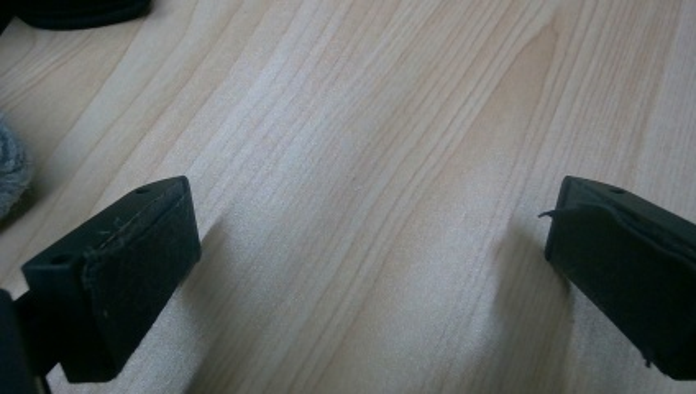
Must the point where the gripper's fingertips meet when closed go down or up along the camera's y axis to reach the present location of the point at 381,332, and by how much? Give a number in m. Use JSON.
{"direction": "down", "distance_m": 0.032}

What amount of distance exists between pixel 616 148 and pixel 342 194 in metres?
0.09

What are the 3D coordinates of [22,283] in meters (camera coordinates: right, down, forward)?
(-0.085, 0.022, 0.092)

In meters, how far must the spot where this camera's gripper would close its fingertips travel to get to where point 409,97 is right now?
0.04

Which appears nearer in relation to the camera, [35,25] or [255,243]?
[255,243]

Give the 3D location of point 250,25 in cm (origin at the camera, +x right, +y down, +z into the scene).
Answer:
(-3.5, -6.2, 12.7)

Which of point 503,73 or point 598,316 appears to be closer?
point 598,316

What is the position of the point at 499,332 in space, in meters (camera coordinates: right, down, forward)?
(0.038, 0.034, 0.089)

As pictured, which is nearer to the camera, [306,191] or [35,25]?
[306,191]

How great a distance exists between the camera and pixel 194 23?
12.7 centimetres

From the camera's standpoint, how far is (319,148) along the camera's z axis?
0.11 m

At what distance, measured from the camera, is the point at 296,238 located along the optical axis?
0.319 ft

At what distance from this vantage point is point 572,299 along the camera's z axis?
92 millimetres

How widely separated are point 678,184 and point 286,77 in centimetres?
12.4

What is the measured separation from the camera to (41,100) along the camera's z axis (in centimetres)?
11.4

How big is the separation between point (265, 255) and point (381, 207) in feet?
0.11

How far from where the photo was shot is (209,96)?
0.12 metres

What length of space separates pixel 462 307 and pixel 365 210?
0.04 m

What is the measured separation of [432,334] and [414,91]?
0.07m

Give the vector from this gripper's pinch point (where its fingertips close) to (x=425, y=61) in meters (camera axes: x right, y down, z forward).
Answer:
(0.017, -0.048, 0.010)

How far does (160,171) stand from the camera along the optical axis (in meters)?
0.10

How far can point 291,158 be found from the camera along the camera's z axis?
0.11 meters

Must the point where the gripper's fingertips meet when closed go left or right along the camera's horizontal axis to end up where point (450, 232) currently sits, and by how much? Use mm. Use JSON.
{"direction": "right", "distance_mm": 18}

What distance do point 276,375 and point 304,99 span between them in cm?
8.0

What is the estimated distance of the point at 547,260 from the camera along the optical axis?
9.5cm
